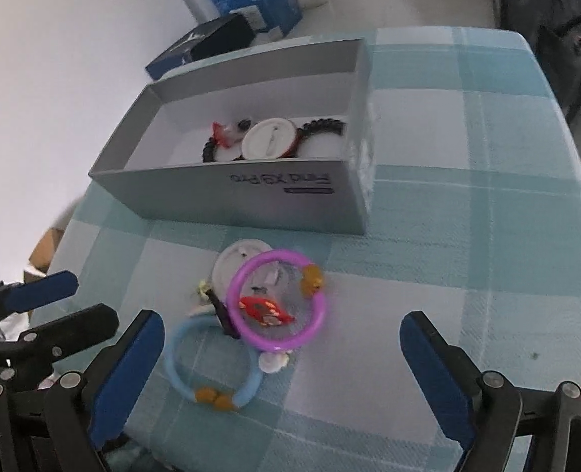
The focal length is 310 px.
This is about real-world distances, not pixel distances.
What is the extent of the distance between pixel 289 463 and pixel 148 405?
0.095 meters

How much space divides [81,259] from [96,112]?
0.872 meters

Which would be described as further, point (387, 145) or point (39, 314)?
point (39, 314)

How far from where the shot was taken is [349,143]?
119 mm

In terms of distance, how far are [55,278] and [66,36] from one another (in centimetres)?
99.4

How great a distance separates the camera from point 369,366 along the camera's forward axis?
133 millimetres

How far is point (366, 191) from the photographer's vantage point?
0.161 metres

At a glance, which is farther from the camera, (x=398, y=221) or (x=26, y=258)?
(x=26, y=258)

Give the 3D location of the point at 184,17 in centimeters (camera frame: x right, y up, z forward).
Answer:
(-44.5, 91.7, 101.8)

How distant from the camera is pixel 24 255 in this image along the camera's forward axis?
71.0 centimetres

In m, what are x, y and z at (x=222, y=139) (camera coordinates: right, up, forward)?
(-0.051, 0.072, 0.221)

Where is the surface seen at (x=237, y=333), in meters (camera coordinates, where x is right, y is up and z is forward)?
(-0.025, -0.046, 0.142)

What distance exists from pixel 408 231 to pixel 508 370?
9.0 cm

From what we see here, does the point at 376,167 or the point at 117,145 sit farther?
the point at 117,145

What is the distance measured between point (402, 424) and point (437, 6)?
1.560m

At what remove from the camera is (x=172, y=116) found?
25.0 centimetres

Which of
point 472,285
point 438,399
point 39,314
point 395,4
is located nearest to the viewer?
point 438,399

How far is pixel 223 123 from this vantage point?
0.813 feet

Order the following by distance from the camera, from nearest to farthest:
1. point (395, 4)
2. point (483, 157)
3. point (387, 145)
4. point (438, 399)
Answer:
point (438, 399) → point (483, 157) → point (387, 145) → point (395, 4)

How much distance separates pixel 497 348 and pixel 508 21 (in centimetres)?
100.6

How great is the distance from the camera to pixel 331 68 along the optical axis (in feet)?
0.577

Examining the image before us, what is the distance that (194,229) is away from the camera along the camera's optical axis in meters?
0.210

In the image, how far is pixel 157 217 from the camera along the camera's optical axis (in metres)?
0.222
